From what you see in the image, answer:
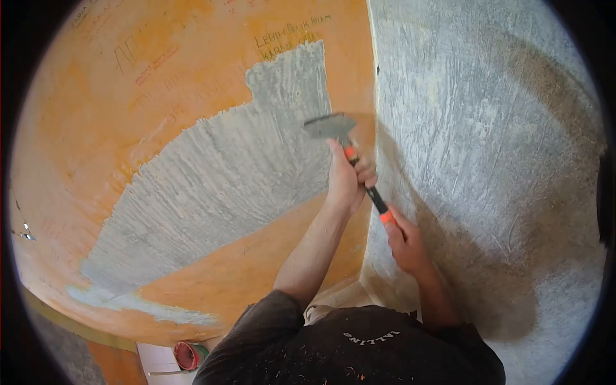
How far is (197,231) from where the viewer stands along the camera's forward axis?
39.2 centimetres

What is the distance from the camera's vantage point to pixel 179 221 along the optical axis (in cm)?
34.9

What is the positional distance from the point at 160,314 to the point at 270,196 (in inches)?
31.85

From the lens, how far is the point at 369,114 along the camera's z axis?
1.175 ft

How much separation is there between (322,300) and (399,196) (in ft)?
4.091

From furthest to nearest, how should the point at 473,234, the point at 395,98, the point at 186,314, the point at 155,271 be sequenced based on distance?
the point at 186,314 > the point at 155,271 > the point at 395,98 > the point at 473,234

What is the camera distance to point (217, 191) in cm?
34.6

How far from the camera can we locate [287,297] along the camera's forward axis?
13.40 inches

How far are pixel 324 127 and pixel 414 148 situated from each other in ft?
0.557

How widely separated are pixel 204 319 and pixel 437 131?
4.114 feet

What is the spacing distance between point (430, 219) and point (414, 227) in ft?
0.247

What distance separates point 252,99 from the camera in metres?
0.260

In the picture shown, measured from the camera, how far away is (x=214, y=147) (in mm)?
286

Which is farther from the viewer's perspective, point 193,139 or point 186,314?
point 186,314

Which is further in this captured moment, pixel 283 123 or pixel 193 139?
pixel 283 123

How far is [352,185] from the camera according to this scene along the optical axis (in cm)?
31.9

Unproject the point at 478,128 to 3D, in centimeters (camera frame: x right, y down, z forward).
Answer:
(20.9, -8.9, 16.9)

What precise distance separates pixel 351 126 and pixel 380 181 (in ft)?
0.744

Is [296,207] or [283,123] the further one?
[296,207]

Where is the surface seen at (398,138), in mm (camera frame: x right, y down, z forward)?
(172, -120, 351)

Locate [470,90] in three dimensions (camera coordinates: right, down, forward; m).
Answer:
(0.190, -0.130, 0.150)

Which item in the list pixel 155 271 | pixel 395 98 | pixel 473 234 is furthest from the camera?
pixel 155 271

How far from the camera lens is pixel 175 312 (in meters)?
0.636
